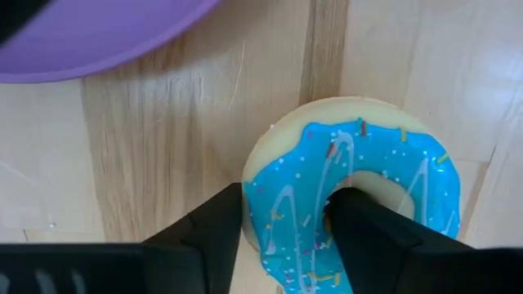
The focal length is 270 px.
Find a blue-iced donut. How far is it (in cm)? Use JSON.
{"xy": [346, 135], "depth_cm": 8.3}
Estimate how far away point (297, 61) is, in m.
0.107
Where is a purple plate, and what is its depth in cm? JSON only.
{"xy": [86, 35], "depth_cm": 9.0}
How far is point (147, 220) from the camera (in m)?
0.127
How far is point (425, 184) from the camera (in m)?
0.086
